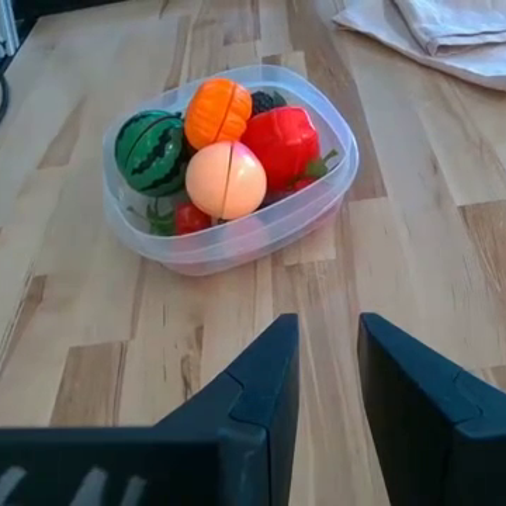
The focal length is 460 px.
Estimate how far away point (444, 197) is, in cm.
31.7
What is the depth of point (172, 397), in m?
0.249
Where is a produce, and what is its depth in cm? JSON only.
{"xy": [224, 179], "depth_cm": 26.3}
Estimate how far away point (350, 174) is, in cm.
28.2
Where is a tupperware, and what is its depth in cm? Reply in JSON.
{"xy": [242, 250], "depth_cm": 26.5}
